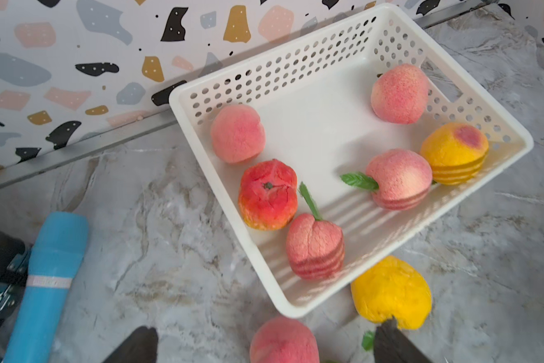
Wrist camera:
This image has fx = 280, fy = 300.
> gripper pushed 6 inches where it points... still short of the speckled pink peach @ x=400, y=90? (Y/N)
Y.
> How far are the pincers' tips from the white basket @ x=307, y=83 (inches)? Number only.
15.1
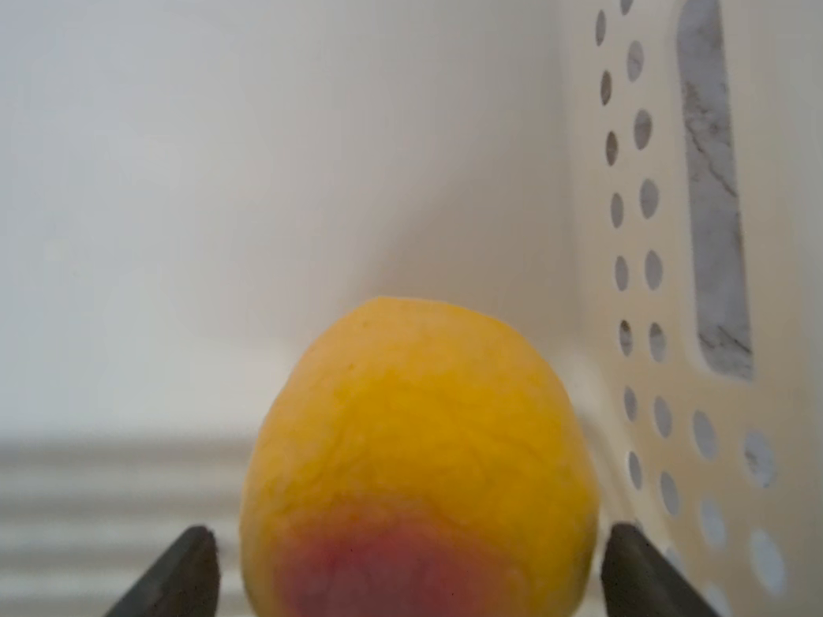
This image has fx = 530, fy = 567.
> gripper pushed 2 inches where it points... still short of the white basket @ x=130, y=69? (Y/N)
Y.
